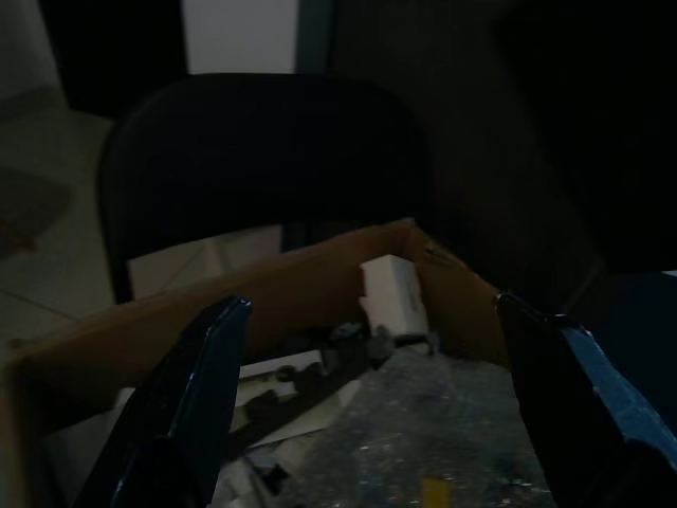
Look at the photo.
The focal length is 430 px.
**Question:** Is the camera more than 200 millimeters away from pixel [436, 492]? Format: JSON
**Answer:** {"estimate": true}

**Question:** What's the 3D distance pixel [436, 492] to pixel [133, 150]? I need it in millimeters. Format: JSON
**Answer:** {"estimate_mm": 410}

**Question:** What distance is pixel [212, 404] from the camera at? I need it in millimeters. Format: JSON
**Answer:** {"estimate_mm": 80}

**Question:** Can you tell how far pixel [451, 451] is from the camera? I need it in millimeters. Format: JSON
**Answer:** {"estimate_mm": 288}

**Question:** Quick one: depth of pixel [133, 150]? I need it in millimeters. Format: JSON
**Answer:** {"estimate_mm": 441}

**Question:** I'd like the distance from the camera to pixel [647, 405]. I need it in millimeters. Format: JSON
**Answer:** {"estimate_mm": 67}

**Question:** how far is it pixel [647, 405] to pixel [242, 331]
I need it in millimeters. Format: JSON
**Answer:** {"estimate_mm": 79}

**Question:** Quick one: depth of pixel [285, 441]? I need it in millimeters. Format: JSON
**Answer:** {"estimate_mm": 379}

